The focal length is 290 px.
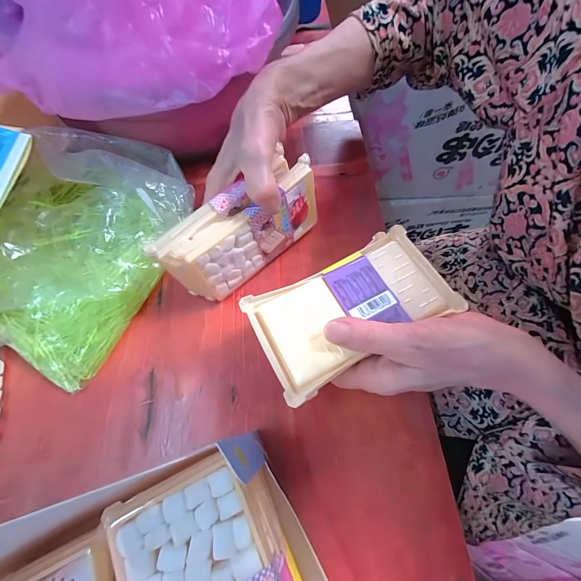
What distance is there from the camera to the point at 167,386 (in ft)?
0.84

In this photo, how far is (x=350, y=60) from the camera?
25.0cm

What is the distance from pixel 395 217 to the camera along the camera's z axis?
82.3cm

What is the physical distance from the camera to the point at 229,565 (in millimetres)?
153

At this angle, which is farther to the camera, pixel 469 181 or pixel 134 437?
pixel 469 181

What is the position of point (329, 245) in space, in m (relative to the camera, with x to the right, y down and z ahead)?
(0.040, -0.046, 0.301)

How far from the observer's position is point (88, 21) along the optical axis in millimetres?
196

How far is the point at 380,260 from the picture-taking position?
0.22m

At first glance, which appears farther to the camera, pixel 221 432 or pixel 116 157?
pixel 116 157

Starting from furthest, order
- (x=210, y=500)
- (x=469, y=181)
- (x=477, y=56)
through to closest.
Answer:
1. (x=469, y=181)
2. (x=477, y=56)
3. (x=210, y=500)

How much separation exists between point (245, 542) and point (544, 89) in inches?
13.13

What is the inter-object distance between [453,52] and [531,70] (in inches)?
2.96

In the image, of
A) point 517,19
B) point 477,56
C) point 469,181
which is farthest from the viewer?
point 469,181

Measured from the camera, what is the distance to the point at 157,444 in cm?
23.4

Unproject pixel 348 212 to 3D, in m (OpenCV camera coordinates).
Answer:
(0.063, -0.085, 0.317)

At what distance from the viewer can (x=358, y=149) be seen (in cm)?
35.9

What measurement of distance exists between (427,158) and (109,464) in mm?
745

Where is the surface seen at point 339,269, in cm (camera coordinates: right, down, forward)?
(3.7, -1.6, 22.0)

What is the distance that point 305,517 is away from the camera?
0.21 metres

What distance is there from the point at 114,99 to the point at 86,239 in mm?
122

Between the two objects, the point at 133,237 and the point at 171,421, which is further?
the point at 133,237

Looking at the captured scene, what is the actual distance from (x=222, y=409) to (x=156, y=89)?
0.828ft

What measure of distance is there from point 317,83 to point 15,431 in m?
0.38
